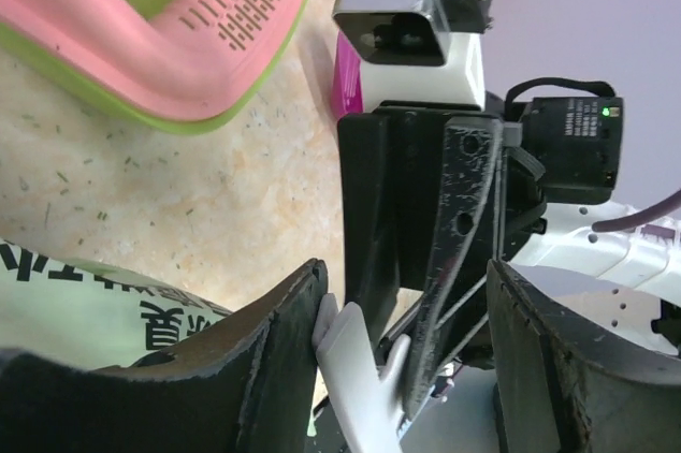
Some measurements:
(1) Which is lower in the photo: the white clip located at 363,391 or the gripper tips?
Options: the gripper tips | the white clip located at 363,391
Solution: the white clip located at 363,391
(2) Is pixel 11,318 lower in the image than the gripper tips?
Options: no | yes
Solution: yes
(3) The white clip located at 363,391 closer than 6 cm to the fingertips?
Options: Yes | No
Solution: Yes
